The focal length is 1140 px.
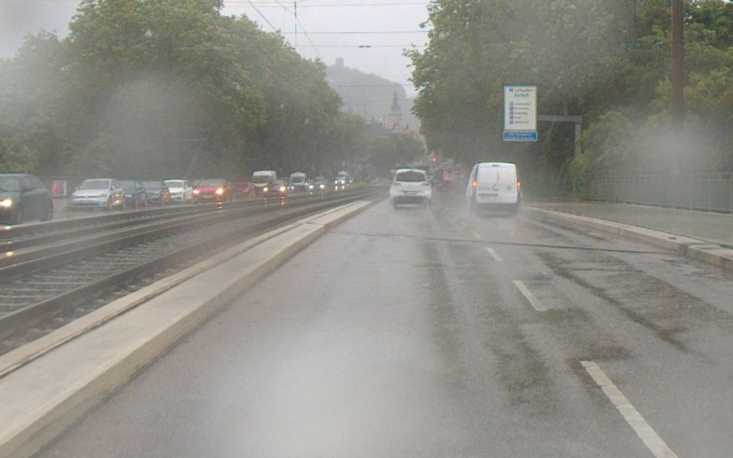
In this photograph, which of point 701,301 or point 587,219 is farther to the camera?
point 587,219

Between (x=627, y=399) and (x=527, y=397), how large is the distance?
0.63 m

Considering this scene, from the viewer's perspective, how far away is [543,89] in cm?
6540

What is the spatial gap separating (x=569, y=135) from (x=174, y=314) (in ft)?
198

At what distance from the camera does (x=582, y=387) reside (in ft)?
25.0

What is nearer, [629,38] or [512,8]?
[512,8]

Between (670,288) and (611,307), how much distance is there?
2321 millimetres

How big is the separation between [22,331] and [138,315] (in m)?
1.04

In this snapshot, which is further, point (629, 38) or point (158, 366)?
point (629, 38)

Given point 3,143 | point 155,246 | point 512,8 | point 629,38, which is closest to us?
point 155,246

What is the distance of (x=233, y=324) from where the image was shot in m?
10.2

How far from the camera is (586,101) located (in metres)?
68.4

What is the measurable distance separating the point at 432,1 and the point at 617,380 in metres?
65.1

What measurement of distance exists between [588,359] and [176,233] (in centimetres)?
1518

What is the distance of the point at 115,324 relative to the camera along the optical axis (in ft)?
29.7

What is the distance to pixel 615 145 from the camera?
171 feet

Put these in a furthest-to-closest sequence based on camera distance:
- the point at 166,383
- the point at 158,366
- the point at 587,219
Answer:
the point at 587,219
the point at 158,366
the point at 166,383

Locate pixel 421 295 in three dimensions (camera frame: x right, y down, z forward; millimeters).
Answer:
(617, 694, 12623)

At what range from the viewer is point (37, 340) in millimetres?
9529

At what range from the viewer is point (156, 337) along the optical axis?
28.7ft

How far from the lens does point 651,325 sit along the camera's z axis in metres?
10.4

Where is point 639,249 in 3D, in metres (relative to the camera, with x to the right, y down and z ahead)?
(4.81, 0.35, 19.79)

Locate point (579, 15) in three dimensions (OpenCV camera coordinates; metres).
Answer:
(12.28, -11.68, 64.09)
